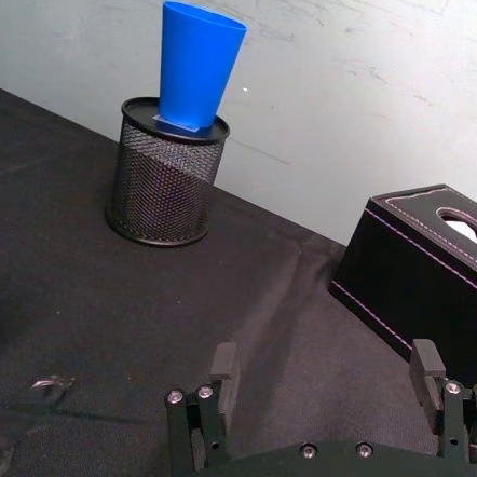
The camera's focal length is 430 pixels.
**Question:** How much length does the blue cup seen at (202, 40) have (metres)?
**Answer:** It measures roughly 0.09 metres.

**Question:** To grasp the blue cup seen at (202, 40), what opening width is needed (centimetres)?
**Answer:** About 5 centimetres across.

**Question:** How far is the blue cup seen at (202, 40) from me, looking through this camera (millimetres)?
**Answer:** 296 millimetres.

